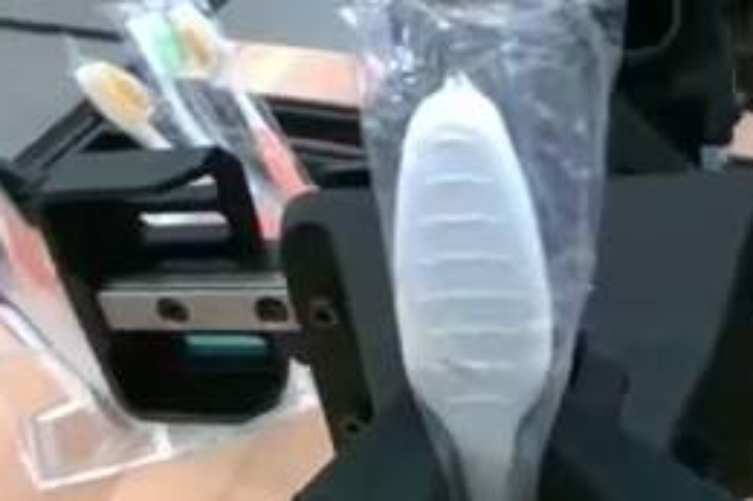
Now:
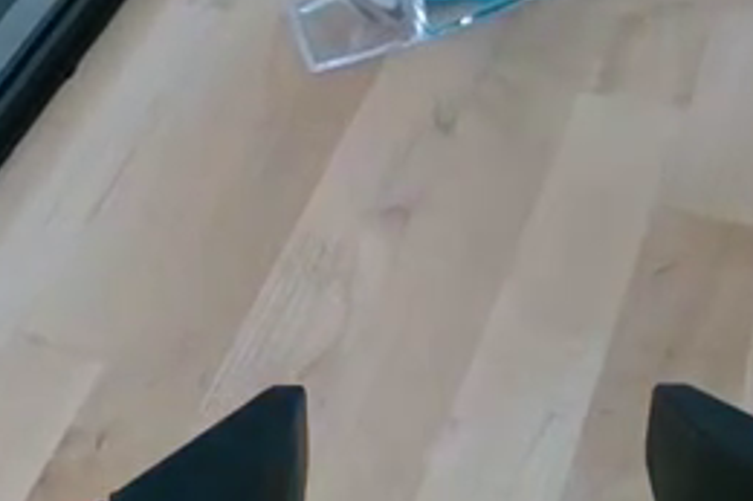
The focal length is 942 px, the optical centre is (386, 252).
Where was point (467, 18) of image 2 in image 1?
[221, 437]
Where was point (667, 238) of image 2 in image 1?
out of view
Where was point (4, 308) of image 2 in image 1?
out of view
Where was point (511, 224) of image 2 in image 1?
out of view
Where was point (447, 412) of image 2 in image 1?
out of view
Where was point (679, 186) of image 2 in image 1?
out of view
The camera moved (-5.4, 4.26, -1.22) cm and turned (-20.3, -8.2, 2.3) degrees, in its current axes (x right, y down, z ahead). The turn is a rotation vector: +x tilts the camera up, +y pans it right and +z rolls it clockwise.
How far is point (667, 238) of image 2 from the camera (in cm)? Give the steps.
Match in image 1: out of view, so can't triangulate
Estimated depth ≈ 36.9 cm
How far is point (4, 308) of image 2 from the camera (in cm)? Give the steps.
Match in image 1: out of view, so can't triangulate
Estimated depth ≈ 40.7 cm
